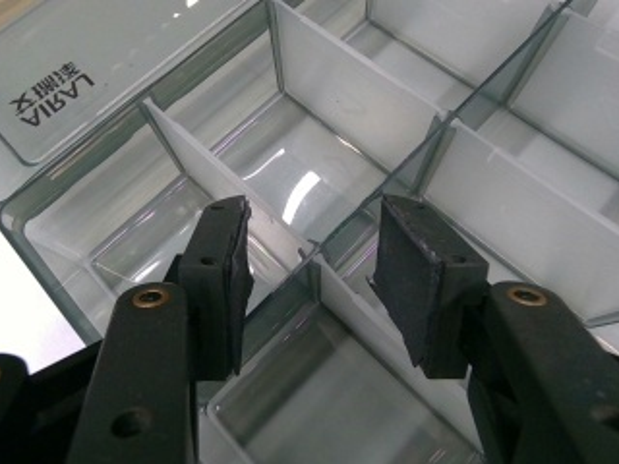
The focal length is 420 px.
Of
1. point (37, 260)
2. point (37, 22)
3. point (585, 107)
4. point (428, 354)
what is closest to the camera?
point (428, 354)

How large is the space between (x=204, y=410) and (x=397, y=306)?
6.9cm

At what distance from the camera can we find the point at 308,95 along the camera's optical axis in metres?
0.15

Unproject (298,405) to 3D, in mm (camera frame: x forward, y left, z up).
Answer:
(120, 3, -50)

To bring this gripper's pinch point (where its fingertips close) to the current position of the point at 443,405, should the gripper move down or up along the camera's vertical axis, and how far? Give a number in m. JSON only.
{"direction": "down", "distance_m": 0.044}

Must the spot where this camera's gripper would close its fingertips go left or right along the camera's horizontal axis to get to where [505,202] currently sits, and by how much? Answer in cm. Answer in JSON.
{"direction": "right", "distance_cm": 4.8}

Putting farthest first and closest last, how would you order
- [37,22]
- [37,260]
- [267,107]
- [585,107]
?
1. [37,22]
2. [267,107]
3. [585,107]
4. [37,260]

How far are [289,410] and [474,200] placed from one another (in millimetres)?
80

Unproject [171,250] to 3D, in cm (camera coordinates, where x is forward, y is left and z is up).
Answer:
(13.8, 4.6, -0.6)

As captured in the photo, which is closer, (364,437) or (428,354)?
(428,354)

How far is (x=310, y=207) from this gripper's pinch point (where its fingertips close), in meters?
0.03

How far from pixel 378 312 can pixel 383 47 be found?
10.4 cm

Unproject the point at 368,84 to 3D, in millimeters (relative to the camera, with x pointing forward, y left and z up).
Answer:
(117, -16, 41)

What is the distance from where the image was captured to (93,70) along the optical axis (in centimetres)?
17.0

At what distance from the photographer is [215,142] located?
0.15 m

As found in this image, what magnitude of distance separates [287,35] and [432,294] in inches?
3.77

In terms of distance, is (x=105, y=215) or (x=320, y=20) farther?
(x=320, y=20)

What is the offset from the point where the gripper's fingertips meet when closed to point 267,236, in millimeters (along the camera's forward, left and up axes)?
(16, 16, 0)

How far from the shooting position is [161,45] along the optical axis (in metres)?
0.17

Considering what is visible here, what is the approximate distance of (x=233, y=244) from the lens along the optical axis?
75 mm

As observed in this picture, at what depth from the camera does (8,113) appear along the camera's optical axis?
163 mm

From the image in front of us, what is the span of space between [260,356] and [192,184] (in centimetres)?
6.4

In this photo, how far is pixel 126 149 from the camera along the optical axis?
15.2cm

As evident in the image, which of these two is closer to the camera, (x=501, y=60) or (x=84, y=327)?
(x=84, y=327)

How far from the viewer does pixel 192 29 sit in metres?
0.17

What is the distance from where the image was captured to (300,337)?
126 millimetres
